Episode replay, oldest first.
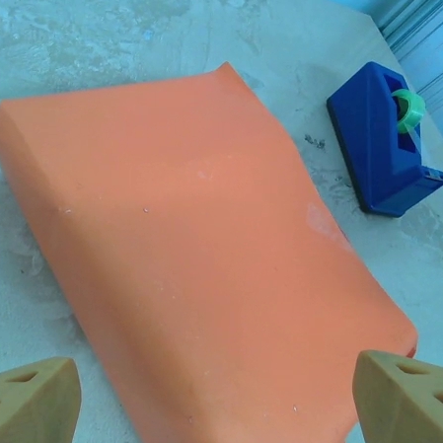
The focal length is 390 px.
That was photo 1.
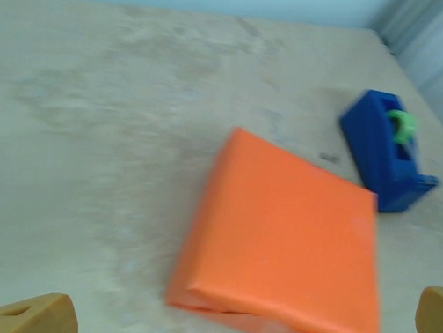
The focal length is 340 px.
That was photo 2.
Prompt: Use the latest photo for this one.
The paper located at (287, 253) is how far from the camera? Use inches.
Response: 10.2 in

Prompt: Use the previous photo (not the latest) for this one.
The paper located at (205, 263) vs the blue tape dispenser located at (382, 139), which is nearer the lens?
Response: The paper

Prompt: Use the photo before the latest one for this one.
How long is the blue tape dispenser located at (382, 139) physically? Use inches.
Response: 6.3 in

